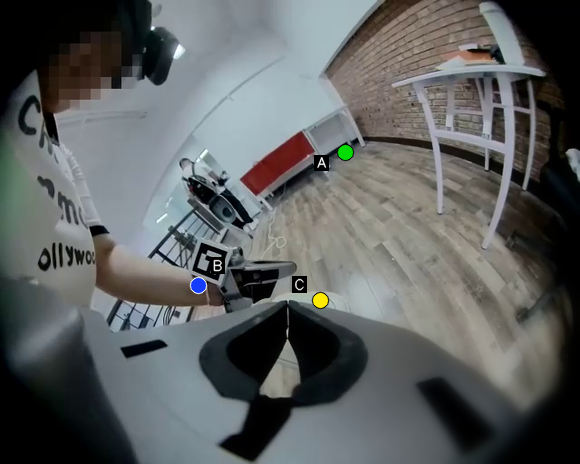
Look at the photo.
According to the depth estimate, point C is 1.2 feet from the camera.
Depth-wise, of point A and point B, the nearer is point B.
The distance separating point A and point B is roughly 9.4 feet.
